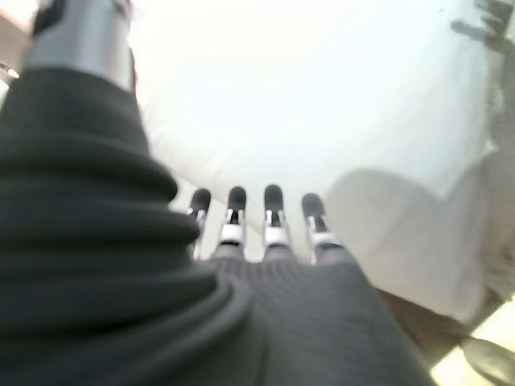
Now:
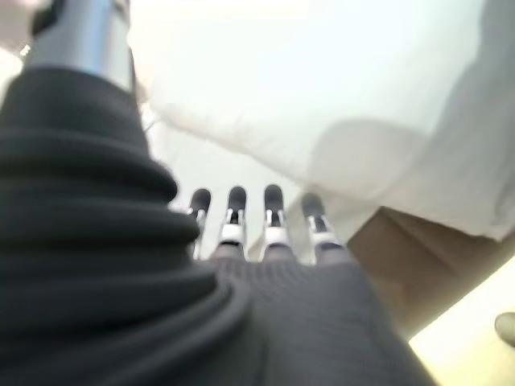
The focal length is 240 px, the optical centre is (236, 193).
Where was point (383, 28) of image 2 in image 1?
[348, 111]
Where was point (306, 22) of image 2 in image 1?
[282, 93]
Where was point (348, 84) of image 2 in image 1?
[317, 158]
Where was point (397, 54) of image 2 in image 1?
[360, 137]
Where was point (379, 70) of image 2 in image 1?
[343, 149]
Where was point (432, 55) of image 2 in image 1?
[390, 142]
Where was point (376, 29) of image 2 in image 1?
[342, 111]
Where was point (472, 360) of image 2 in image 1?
out of view
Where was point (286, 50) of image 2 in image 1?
[264, 115]
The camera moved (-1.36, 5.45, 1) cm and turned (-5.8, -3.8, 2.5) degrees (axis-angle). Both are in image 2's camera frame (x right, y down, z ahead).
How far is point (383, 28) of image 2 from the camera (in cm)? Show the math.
Match in image 1: (348, 111)
Lens distortion: small
With the camera's turn undone = (348, 111) rotated by (5.8, 3.8, -2.5) degrees = (369, 74)
Shift in y = 74 − 28 = 46 px
Pixels from centre = 74 − 193 = -119 px
Depth = (focal length × move down − pixels from centre × move ahead) ÷ shift = (240 × 5.45 − (-119) × 1) ÷ 46 = (1308 − (-119)) ÷ 46 = 1427 ÷ 46 = 31.0 cm
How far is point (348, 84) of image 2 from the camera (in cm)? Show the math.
Match in image 1: (317, 158)
Lens distortion: small
With the camera's turn undone = (317, 158) rotated by (5.8, 3.8, -2.5) degrees = (335, 127)
Shift in y = 127 − 84 = 43 px
Pixels from centre = 127 − 193 = -66 px
Depth = (focal length × move down − pixels from centre × move ahead) ÷ shift = (240 × 5.45 − (-66) × 1) ÷ 43 = (1308 − (-66)) ÷ 43 = 1374 ÷ 43 = 32.0 cm
